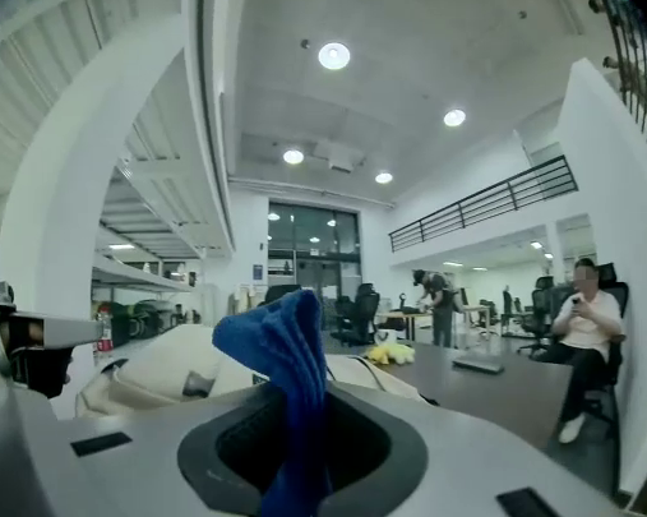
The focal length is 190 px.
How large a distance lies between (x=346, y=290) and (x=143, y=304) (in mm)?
5976

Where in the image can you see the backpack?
[169,368]

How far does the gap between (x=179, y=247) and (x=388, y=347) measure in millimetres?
2024

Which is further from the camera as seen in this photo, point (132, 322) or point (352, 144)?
point (352, 144)

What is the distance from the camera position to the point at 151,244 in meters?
1.487

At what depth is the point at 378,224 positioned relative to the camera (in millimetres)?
7275

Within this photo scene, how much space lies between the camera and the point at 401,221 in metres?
6.930

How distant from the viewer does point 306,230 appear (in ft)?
21.769

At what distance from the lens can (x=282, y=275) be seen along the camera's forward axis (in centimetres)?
595.5

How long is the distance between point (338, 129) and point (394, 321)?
5.191m

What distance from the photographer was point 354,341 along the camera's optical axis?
2324 millimetres

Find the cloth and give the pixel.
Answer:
[289,355]

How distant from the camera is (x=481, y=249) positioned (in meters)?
4.585

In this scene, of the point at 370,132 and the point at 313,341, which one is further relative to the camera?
the point at 370,132

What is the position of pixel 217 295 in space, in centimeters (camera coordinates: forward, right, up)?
(490.5, -300.6, -100.0)

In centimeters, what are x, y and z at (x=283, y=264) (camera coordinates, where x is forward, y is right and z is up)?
(604.8, -125.8, -19.2)

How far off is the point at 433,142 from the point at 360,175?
8.515ft

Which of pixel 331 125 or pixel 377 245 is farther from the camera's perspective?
pixel 377 245

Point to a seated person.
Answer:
[583,329]

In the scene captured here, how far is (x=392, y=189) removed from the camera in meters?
7.245
